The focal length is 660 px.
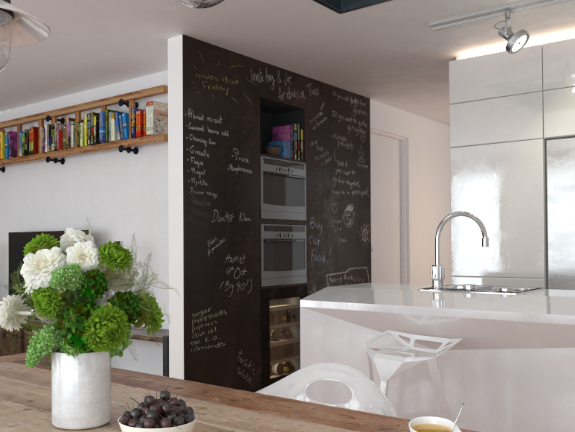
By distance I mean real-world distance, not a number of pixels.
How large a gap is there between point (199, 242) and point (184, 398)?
267 centimetres

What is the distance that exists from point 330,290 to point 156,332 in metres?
1.88

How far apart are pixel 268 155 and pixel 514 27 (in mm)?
1871

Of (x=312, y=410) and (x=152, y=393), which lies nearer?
(x=312, y=410)

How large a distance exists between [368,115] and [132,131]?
7.49 ft

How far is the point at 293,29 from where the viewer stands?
4.24 metres

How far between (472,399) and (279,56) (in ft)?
9.63

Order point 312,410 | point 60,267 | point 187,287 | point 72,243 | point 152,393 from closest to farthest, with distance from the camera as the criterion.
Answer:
point 60,267, point 72,243, point 312,410, point 152,393, point 187,287

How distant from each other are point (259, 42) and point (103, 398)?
11.3ft

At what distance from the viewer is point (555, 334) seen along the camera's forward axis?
254 cm

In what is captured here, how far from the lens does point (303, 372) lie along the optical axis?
93.7 inches

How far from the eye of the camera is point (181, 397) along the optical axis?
5.65 feet

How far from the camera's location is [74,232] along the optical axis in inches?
57.7

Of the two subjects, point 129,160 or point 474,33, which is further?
point 129,160

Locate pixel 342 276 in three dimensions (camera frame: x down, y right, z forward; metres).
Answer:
(0.53, 0.48, 5.79)

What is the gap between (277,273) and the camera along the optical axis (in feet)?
16.5

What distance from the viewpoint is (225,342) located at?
4.52 m

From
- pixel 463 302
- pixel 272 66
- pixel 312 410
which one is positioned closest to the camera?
pixel 312 410

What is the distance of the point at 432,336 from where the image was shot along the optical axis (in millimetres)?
2859

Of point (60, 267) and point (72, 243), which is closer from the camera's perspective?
point (60, 267)

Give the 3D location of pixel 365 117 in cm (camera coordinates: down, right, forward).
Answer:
(-91, 72, 620)

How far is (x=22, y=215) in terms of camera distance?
20.7 ft

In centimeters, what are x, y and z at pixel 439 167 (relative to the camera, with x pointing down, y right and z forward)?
(-54, 171, 756)
